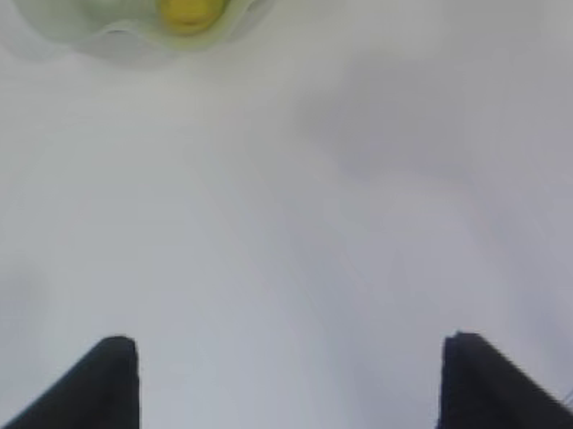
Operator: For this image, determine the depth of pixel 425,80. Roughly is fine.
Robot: 16 inches.
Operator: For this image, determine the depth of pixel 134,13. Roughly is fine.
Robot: 16 inches.
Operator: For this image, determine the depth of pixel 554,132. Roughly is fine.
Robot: 16 inches.
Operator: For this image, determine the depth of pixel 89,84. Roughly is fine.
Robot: 16 inches.
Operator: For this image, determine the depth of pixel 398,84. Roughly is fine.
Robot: 16 inches.
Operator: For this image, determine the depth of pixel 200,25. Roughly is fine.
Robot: 14 inches.
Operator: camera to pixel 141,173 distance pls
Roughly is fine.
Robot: 15 inches.
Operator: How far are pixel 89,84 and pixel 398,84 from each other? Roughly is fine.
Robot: 7 inches.
